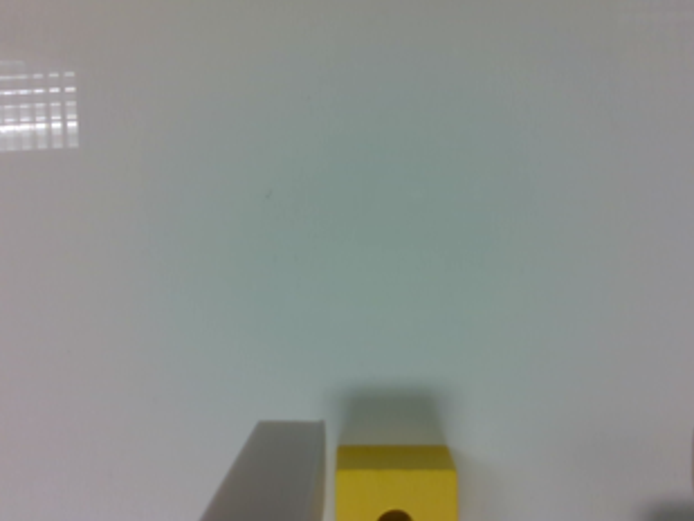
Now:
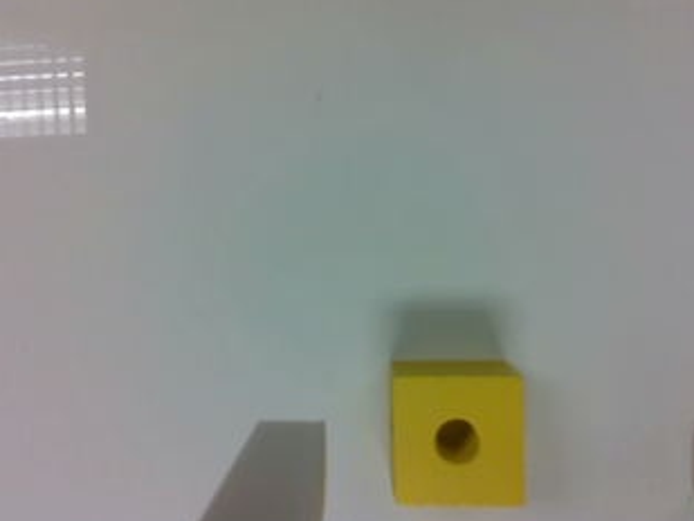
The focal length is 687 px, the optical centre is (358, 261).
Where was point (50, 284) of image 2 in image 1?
[12, 371]
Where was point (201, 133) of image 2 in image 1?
[156, 228]
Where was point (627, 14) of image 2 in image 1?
[562, 117]
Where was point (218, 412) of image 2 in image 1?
[173, 493]
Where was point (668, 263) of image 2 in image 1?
[601, 353]
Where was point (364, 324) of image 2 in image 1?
[313, 410]
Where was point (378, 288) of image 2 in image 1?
[326, 375]
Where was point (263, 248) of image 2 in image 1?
[216, 337]
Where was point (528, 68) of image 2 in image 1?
[468, 168]
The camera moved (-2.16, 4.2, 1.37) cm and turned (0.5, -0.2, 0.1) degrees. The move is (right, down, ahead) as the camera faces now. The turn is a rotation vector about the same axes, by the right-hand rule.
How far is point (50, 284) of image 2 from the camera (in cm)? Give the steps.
Match in image 1: (12, 371)
Lens distortion: small
With the camera's turn undone = (12, 371) rotated by (-0.5, 0.2, -0.1) degrees = (15, 378)
Disparity in y = 378 - 284 = 94 px
Pixels from centre = 378 - 261 = 117 px
Depth = (focal length * move down - pixels from centre * move ahead) / disparity = (687 * 4.2 - 117 * 1.37) / 94 = (2885.4 - 160.29) / 94 = 2725.11 / 94 = 29.0 cm
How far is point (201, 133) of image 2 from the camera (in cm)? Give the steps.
Match in image 1: (156, 228)
Lens distortion: small
With the camera's turn undone = (156, 228) rotated by (-0.5, 0.2, -0.1) degrees = (159, 234)
Disparity in y = 234 - 133 = 101 px
Pixels from centre = 234 - 261 = -27 px
Depth = (focal length * move down - pixels from centre * move ahead) / disparity = (687 * 4.2 - (-27) * 1.37) / 101 = (2885.4 - (-36.99)) / 101 = 2922.39 / 101 = 28.9 cm
